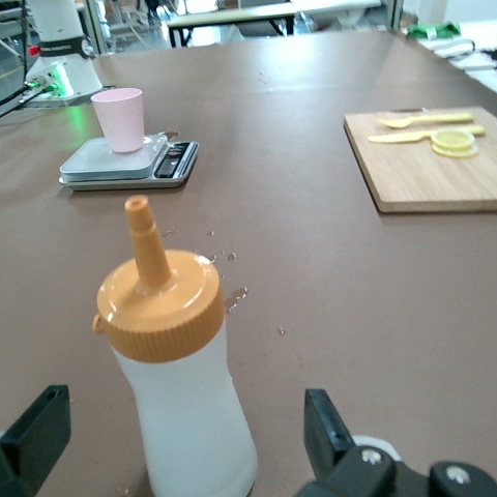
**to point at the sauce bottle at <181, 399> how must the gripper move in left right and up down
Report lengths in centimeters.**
0.5 cm left, then 0.7 cm down

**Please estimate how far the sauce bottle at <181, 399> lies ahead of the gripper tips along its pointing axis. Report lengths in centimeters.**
about 1.1 cm

